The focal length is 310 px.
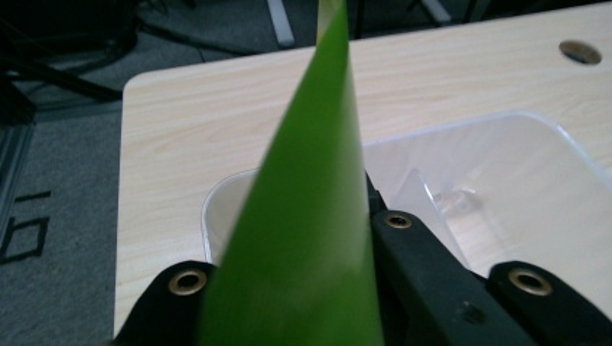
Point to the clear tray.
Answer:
[505, 166]

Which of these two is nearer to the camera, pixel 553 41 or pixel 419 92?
pixel 419 92

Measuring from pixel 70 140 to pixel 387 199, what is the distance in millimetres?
1179

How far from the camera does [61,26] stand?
43.06 inches

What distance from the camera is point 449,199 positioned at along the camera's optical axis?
0.902 feet

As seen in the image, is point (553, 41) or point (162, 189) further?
point (553, 41)

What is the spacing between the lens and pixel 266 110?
1.080 feet

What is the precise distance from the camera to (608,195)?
182 mm

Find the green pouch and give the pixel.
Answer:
(302, 216)

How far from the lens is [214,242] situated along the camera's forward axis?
0.170 metres

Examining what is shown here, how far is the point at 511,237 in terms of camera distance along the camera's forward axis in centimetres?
25.3

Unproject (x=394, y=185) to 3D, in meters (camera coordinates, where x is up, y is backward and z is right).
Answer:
(-0.010, -0.241, 0.070)

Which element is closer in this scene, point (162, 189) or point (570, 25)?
point (162, 189)

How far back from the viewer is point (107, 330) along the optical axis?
756mm

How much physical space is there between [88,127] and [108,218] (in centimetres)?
38.1

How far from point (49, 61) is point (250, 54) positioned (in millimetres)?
752

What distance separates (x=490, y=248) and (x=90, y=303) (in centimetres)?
91.9

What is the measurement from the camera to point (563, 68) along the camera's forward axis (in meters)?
0.372

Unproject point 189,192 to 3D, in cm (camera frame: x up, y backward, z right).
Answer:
(-1.8, -27.7, -10.2)
